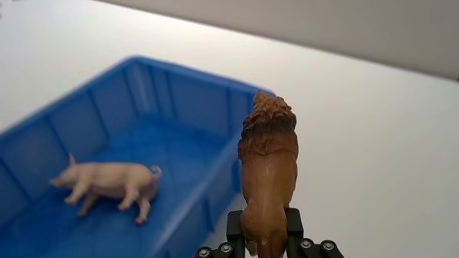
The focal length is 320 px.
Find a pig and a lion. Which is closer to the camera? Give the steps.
Pig: pixel (108, 182), depth ≈ 26.6 cm
Lion: pixel (267, 179), depth ≈ 15.8 cm
Depths: 15.8 < 26.6
Closer: lion
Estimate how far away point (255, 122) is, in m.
0.17
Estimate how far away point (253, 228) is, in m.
0.15
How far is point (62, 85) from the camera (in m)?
0.43
